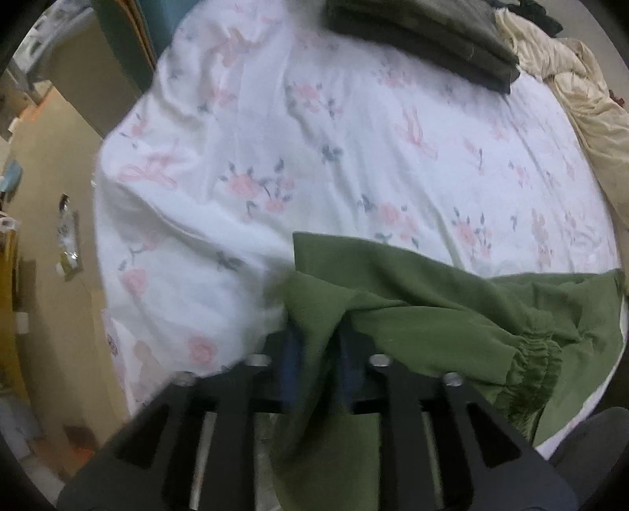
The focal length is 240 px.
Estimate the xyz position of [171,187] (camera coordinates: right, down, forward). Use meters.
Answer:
(-0.099, -0.044, 0.141)

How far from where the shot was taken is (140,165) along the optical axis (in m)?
0.135

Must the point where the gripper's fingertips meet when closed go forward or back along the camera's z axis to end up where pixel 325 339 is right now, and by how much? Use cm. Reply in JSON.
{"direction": "back", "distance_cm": 2.8}

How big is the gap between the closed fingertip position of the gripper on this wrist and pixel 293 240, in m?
0.047

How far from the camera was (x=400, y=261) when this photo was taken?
0.448 feet

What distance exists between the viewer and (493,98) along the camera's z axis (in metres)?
0.245

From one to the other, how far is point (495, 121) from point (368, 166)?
0.818 feet

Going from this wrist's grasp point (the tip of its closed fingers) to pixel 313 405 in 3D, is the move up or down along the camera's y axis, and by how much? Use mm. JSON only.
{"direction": "down", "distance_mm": 39}

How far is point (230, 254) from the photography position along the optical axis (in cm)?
14.0

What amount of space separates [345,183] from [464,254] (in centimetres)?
11.8

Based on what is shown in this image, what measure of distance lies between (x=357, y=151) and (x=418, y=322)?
5.38 inches

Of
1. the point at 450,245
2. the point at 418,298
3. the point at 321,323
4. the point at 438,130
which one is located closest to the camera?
the point at 321,323

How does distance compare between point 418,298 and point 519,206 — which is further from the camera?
point 519,206

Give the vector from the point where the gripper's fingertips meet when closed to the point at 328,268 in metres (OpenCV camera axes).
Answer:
(0.007, -0.026, 0.006)

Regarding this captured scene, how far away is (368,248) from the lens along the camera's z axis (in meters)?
0.139

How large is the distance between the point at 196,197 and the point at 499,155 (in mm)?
331

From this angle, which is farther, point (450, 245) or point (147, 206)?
point (450, 245)

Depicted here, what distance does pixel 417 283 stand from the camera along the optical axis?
13.1cm

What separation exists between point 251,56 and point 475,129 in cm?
27.1

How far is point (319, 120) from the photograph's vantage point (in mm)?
182

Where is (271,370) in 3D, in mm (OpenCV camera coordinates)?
(-15, 41, 76)

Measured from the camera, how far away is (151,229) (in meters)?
0.134

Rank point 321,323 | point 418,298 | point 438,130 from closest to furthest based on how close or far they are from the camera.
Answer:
point 321,323
point 418,298
point 438,130

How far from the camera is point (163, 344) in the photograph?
0.124m

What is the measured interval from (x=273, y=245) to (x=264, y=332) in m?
0.054

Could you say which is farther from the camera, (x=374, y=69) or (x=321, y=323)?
(x=374, y=69)

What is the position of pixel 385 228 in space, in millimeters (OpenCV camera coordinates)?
(51, -17, 172)
